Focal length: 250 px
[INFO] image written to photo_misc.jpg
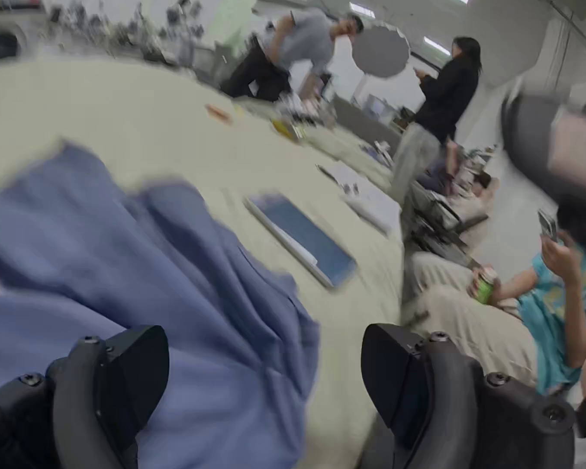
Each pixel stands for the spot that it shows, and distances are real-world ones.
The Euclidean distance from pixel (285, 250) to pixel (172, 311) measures 16 cm.
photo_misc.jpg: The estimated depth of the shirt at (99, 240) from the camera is 15 cm.
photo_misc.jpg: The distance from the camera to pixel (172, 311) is 15 cm.
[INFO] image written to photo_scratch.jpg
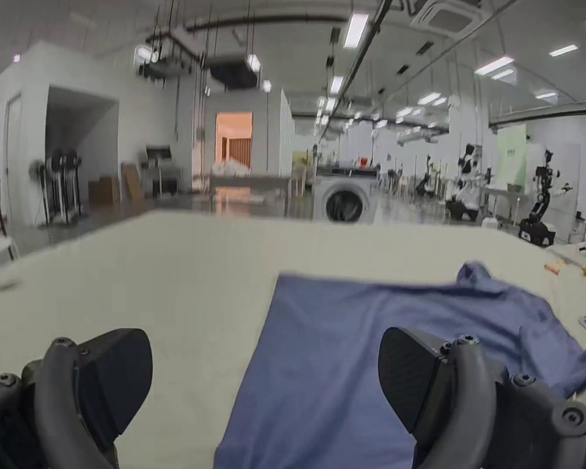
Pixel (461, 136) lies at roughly 575 cm from the camera.
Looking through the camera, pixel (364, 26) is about 321 cm away.
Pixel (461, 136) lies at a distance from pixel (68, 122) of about 1098 cm.
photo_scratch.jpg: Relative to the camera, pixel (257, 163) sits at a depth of 702 cm.
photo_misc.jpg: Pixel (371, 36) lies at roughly 260 cm from the camera.
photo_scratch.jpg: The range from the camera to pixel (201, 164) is 694 cm.
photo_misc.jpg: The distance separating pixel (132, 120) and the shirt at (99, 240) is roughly 30 cm.
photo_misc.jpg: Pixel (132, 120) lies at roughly 34 cm from the camera.
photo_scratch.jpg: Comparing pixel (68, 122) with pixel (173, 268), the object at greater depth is pixel (68, 122).
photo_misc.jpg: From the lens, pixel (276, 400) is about 14 cm away.
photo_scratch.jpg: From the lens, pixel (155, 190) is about 553 cm away.
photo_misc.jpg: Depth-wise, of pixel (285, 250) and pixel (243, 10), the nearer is pixel (285, 250).
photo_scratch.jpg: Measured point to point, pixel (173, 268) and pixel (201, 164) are 718 cm apart.
